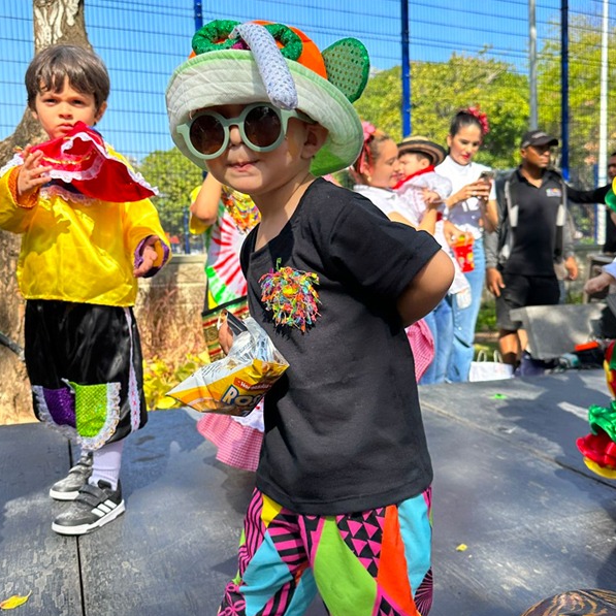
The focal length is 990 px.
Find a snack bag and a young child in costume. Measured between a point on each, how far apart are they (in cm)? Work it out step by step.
Snack bag: at (234, 374), depth ~ 124.5 cm
Young child in costume: at (82, 279), depth ~ 201.9 cm
Offset in the image plane ~ 40.7 cm
Depth offset = 201.9 - 124.5 = 77.4 cm
Total distance = sqrt(offset in the image plane**2 + depth offset**2) = sqrt(40.7**2 + 77.4**2) = 87.4 cm
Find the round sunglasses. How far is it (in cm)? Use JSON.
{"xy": [250, 127], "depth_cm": 127.9}
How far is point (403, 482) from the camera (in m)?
1.272
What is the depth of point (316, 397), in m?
1.279
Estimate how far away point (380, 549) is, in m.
1.258
